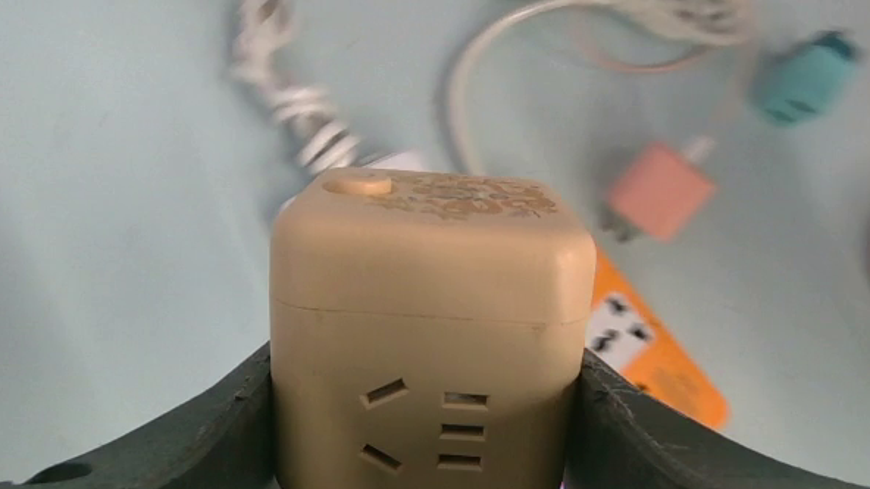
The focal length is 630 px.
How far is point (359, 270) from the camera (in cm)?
10.3
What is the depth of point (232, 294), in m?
0.341
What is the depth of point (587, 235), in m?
0.107
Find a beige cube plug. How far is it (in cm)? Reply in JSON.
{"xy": [425, 344], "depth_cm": 10.6}
